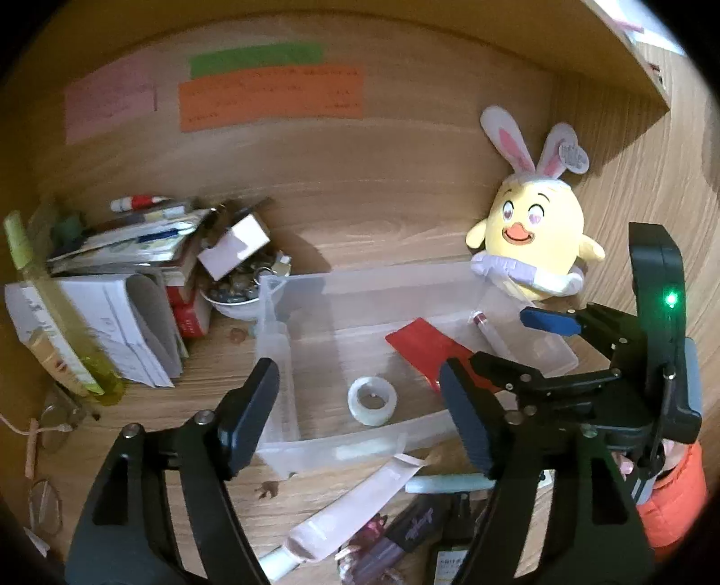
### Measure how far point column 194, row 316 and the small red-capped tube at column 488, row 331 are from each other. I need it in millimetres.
324 millimetres

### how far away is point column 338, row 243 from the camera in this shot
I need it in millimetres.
372 millimetres

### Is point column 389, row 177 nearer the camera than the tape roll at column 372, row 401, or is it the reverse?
the tape roll at column 372, row 401

